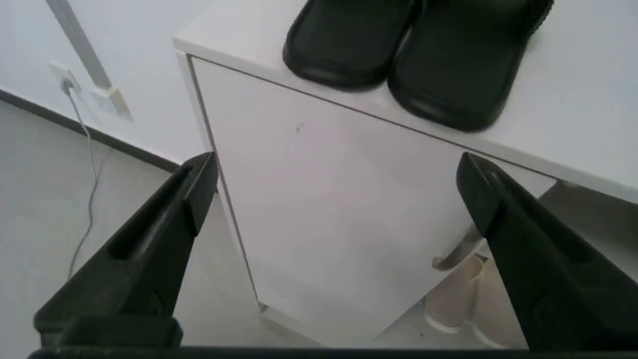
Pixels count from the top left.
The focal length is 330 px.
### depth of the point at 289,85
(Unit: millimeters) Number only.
231

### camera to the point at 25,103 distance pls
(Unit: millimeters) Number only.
1185

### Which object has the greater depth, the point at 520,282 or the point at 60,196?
point at 60,196

